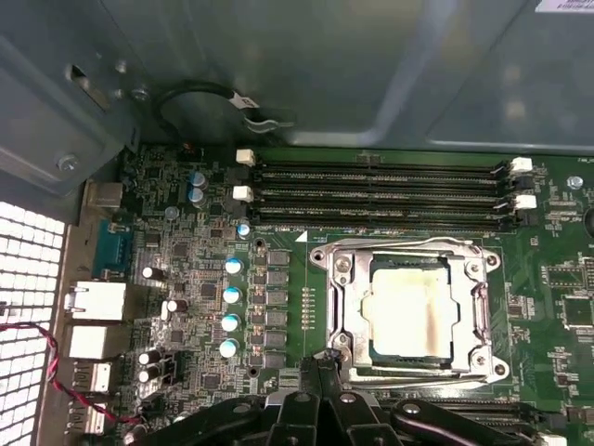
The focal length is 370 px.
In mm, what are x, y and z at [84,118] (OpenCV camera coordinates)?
(-78, -41, 135)

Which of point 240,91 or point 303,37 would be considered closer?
point 303,37

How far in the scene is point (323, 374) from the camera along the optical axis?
13.6 cm

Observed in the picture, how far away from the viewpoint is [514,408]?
0.181 m

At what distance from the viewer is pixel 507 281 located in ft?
0.653

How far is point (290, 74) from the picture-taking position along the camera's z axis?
15.6 centimetres

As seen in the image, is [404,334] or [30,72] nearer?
[30,72]

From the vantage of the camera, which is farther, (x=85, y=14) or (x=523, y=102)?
(x=523, y=102)

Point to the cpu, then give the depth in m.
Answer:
(409, 311), 0.188 m

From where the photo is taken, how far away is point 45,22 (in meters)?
0.109

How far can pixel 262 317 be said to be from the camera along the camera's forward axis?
0.194 metres

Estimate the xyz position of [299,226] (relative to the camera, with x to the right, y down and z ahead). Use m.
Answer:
(0.002, -0.001, 0.205)

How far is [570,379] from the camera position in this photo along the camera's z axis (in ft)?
0.619

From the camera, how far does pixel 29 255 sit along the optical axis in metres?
0.144

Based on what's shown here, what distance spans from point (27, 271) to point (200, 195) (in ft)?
0.282

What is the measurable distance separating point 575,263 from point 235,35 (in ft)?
0.689

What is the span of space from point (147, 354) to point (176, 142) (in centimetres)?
10.9

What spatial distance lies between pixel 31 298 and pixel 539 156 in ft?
0.881
